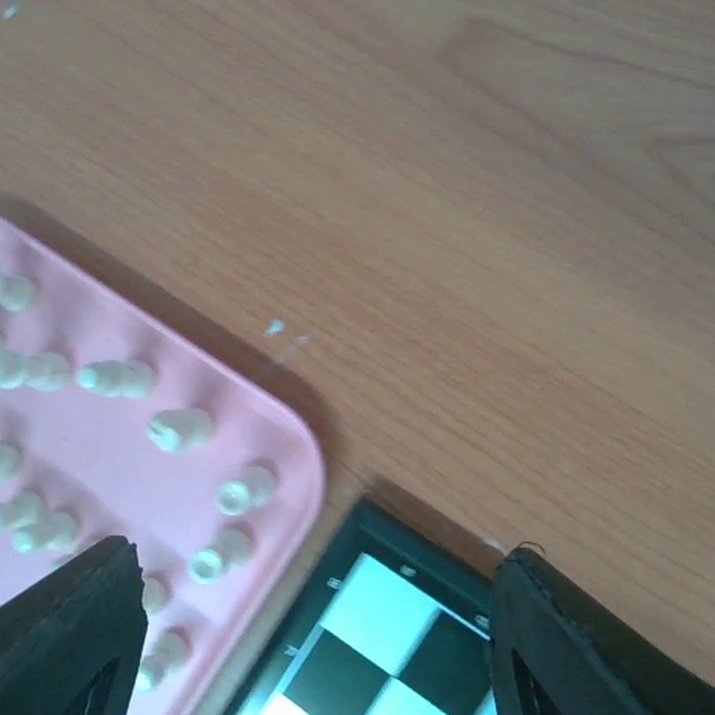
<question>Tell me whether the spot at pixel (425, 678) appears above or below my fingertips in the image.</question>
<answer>below</answer>
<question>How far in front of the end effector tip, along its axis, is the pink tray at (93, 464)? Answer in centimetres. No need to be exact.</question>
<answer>approx. 14 centimetres</answer>
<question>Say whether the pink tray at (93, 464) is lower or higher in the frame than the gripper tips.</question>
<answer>higher</answer>
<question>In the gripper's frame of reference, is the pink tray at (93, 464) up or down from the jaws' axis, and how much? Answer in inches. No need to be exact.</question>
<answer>down: 3 inches</answer>
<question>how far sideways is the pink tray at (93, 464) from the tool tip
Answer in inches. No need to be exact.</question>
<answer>left: 4 inches</answer>
